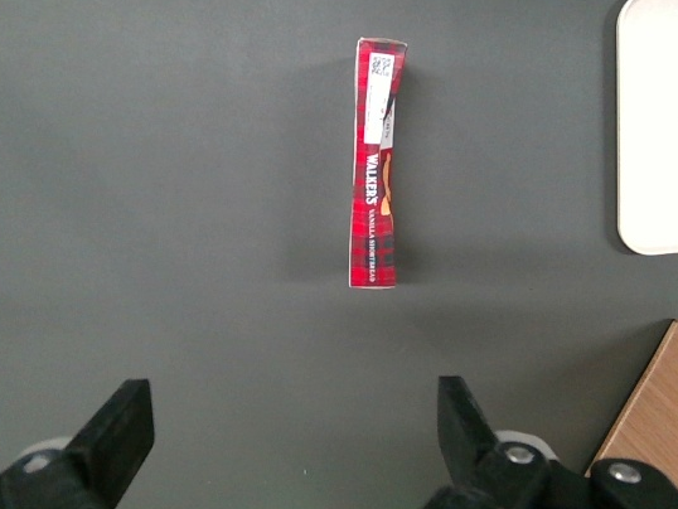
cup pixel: No cup visible.
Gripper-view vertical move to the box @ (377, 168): Up.
